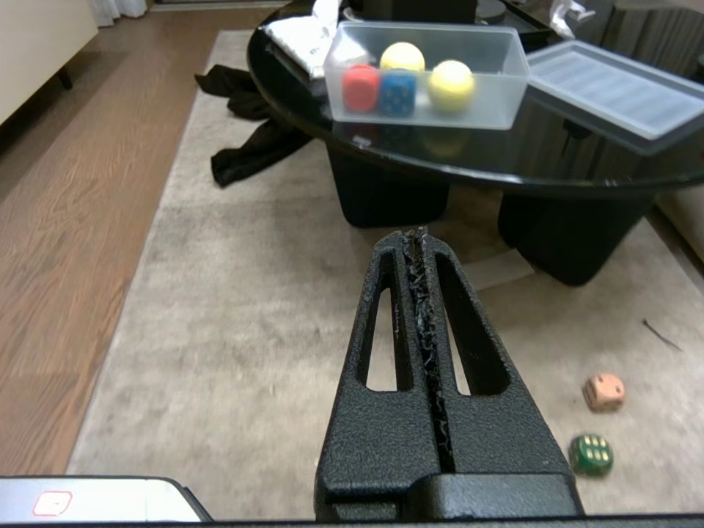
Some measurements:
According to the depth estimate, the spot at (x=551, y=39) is 0.827 m from the camera.
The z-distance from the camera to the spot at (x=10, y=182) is 1.277 m.
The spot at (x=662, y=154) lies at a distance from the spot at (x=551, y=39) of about 0.365 m.
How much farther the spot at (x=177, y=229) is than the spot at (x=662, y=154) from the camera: 0.557 m.
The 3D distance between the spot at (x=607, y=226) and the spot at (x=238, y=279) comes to 0.710 m.
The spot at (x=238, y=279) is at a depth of 1.008 m.
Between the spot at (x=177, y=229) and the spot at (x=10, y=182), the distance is 0.530 m.
